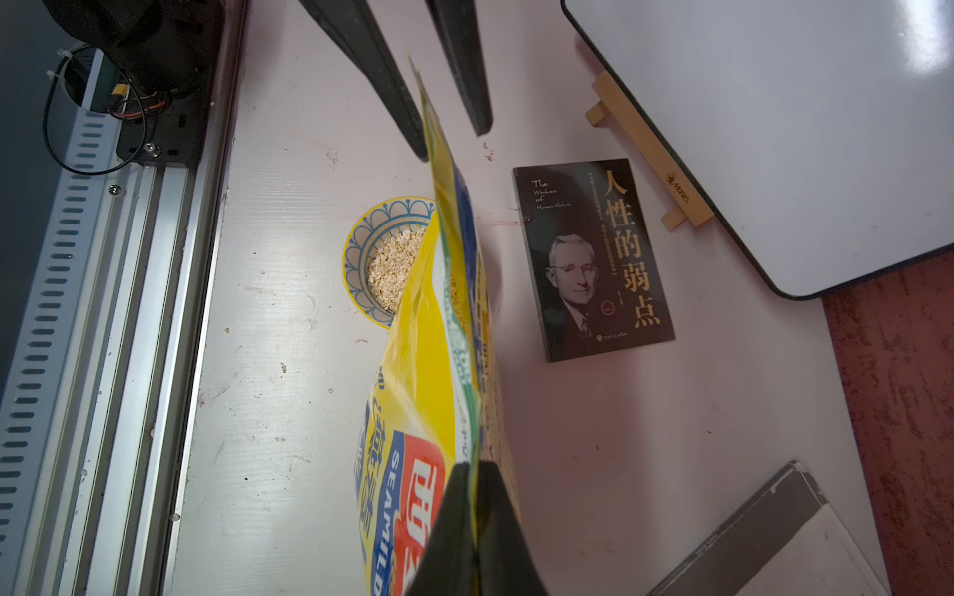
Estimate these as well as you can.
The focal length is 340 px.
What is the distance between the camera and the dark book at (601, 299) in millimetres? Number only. 366
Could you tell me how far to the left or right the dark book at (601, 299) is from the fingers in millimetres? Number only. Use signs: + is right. 139
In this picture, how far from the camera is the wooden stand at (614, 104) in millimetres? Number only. 378
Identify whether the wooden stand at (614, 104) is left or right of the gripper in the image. right
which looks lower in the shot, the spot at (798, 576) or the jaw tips the spot at (798, 576)
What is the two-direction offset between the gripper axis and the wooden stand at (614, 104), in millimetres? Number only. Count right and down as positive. [157, -96]
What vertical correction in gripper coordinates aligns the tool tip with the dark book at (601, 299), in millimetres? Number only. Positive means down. 82
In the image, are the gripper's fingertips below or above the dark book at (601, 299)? below
